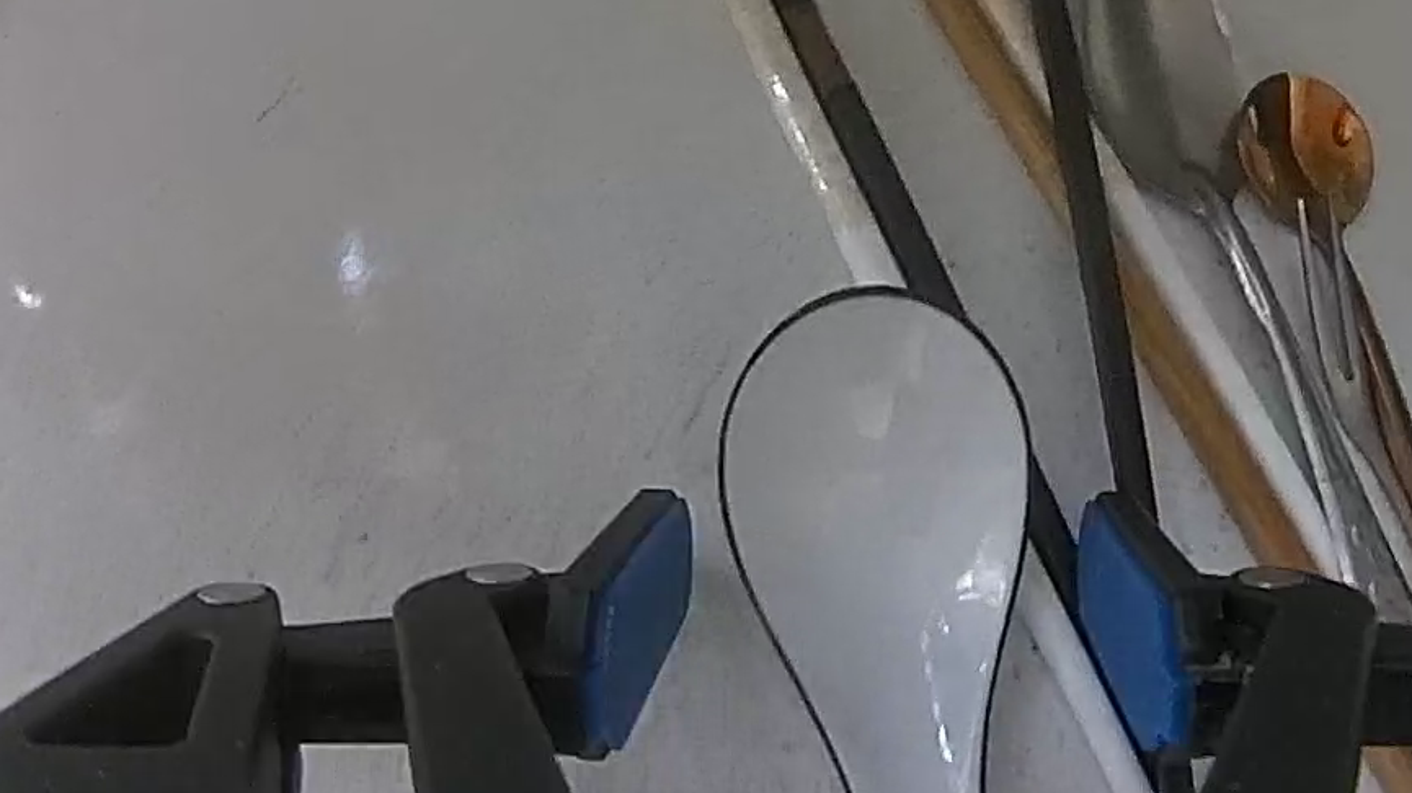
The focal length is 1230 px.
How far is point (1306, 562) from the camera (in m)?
0.184
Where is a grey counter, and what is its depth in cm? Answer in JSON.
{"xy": [235, 224], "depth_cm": 18.7}
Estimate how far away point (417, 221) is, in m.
0.193
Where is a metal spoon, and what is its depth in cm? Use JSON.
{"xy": [1153, 44], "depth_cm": 21.2}
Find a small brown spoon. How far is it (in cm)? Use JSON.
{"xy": [1308, 150], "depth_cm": 21.5}
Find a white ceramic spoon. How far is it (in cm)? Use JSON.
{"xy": [872, 485], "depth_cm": 16.5}
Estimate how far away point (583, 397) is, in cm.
18.2
